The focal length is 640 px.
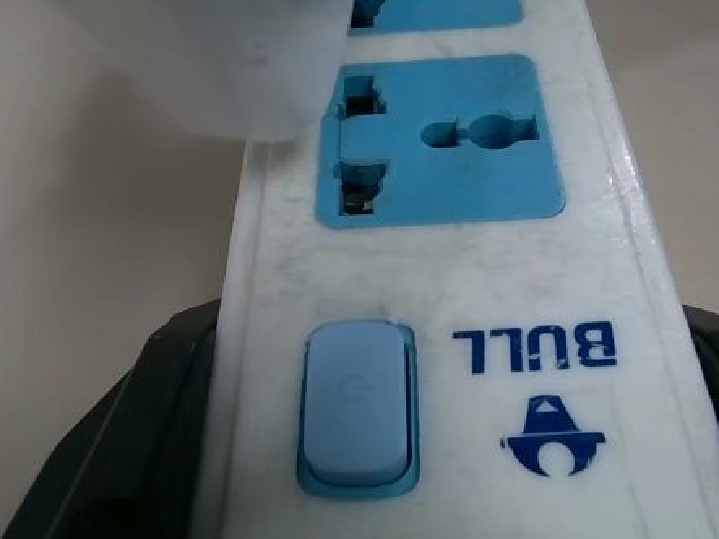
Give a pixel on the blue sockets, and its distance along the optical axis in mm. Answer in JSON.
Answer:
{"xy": [443, 142], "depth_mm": 93}

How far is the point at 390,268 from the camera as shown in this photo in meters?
0.078

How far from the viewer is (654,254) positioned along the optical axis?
7.5 cm

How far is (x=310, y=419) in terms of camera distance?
6.7 centimetres

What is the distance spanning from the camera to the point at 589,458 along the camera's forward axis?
0.065 meters

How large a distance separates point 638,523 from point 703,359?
2.2 cm

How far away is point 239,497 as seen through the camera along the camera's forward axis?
6.6 cm

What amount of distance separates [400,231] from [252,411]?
0.093 ft

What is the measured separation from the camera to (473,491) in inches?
2.52

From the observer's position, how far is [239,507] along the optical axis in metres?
0.066

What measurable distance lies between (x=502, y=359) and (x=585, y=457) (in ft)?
0.043

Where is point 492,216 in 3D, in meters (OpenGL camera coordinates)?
(0.017, 0.007, -0.080)

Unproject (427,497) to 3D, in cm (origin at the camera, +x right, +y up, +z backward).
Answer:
(0.7, -2.3, -6.4)

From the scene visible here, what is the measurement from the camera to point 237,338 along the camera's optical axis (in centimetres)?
7.4

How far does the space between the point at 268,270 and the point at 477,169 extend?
0.100ft

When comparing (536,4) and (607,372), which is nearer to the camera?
(607,372)

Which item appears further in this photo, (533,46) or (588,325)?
(533,46)
